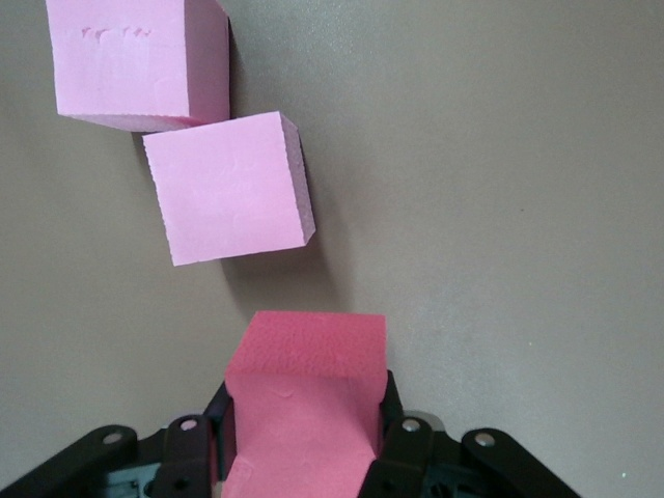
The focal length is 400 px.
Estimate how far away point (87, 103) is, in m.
0.175
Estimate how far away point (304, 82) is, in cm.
22.5
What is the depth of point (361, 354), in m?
0.148
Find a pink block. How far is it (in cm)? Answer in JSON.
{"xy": [141, 64], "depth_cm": 17.1}
